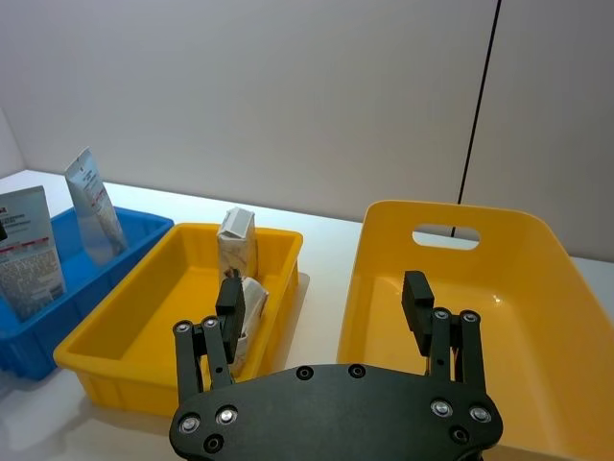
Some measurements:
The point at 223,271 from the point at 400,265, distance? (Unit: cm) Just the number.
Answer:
23.3
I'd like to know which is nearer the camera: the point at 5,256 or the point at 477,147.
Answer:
point at 5,256
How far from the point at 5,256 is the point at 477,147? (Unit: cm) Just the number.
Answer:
58.4
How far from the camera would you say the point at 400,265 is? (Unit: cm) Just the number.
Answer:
50.9
